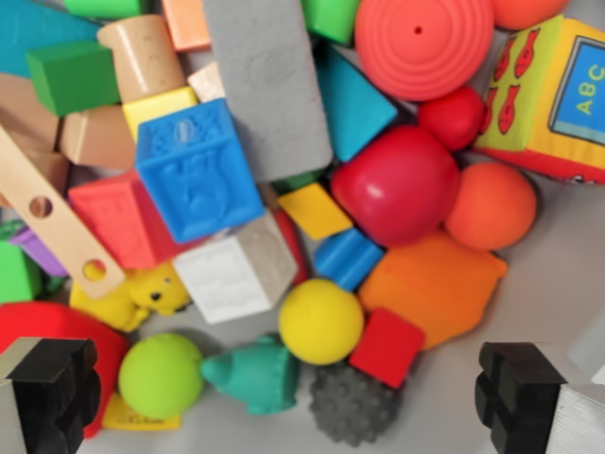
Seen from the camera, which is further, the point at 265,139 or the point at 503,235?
the point at 503,235

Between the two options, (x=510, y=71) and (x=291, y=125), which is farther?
(x=510, y=71)

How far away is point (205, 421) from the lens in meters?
0.376

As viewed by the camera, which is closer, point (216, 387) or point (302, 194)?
point (302, 194)

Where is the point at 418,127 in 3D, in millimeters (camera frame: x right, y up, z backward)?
(70, 65, -305)

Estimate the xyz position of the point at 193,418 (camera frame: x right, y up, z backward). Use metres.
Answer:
(-0.089, -0.147, -0.373)

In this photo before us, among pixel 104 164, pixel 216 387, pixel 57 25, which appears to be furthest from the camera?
pixel 216 387

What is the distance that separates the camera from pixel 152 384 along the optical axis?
13.41 inches

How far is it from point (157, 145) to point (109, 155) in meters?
0.089

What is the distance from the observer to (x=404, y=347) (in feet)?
1.155

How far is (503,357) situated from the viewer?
0.334 feet

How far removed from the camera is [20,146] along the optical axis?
31.6cm

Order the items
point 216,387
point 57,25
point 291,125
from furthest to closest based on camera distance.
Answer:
point 216,387
point 57,25
point 291,125

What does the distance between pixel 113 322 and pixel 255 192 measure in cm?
17.0

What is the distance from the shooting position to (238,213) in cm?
27.7

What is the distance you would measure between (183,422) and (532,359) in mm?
328

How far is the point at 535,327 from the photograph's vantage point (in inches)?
11.88

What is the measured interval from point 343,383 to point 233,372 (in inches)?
3.20

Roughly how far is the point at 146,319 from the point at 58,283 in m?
0.070

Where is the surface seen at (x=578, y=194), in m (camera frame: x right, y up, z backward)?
(0.183, 0.024, -0.327)

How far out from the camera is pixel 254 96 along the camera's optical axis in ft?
0.878

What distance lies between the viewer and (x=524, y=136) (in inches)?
10.74

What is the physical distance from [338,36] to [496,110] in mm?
110
